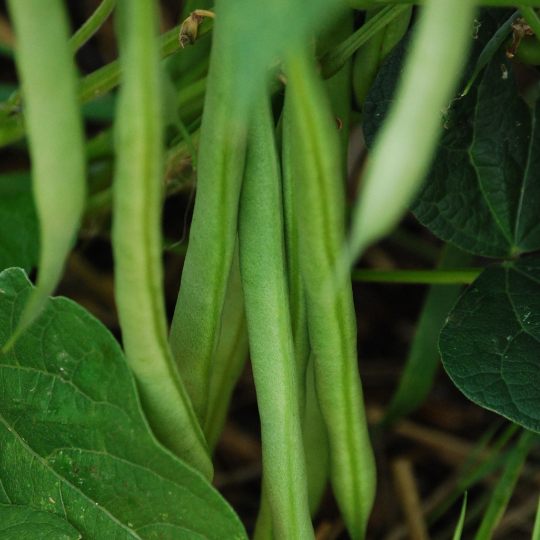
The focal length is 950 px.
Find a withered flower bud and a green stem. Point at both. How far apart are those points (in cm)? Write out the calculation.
Withered flower bud: pixel (518, 36), depth ≈ 22.8 cm
Green stem: pixel (418, 276), depth ≈ 25.0 cm
Difference across the image ≈ 6.1 cm
Depth difference = 25.0 − 22.8 = 2.2 cm
Distance = √(difference across the image² + depth difference²) = √(6.1² + 2.2²) = 6.5 cm
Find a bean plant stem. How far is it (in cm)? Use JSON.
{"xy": [357, 41], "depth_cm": 20.8}
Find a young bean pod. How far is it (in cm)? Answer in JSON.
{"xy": [227, 354], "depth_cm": 23.5}
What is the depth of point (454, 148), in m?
0.245
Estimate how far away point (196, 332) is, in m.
0.205
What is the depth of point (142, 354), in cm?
18.5
